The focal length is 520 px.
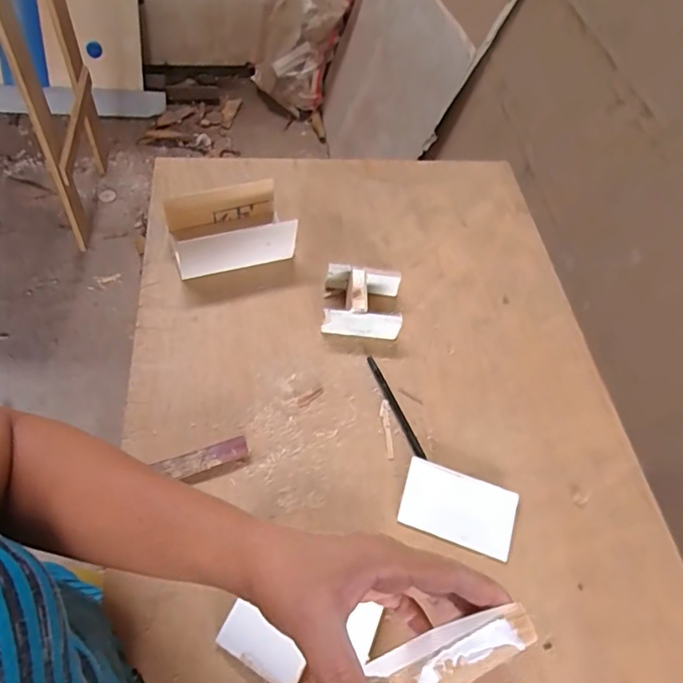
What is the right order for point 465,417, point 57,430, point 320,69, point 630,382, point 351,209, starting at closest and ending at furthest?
point 57,430, point 465,417, point 351,209, point 630,382, point 320,69

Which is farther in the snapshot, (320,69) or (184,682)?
(320,69)

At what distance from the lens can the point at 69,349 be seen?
1.349 m

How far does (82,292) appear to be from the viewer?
4.812 feet

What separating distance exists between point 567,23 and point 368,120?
782mm

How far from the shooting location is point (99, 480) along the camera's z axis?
331 millimetres

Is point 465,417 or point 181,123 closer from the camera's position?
point 465,417

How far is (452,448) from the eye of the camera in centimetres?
56.0

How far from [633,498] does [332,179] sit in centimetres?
51.6

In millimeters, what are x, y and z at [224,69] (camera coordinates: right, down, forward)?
(-489, -1119, 2083)

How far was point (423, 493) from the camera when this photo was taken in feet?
1.709

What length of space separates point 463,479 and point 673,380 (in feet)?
1.256

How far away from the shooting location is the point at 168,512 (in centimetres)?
31.0

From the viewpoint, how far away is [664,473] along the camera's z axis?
2.412 ft

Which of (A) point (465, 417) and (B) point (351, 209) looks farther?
(B) point (351, 209)

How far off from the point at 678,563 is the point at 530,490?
139 millimetres

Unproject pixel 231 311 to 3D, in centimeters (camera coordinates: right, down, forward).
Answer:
(-13.3, -3.7, 61.0)

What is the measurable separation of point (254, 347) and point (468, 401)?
241 mm

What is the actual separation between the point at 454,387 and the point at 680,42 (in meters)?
0.602

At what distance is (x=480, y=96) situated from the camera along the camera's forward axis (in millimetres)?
1234

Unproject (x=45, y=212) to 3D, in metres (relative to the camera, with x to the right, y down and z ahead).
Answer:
(-0.963, -0.421, 1.582)

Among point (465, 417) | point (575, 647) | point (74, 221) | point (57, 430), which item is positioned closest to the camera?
point (57, 430)

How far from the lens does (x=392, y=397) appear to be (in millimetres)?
578
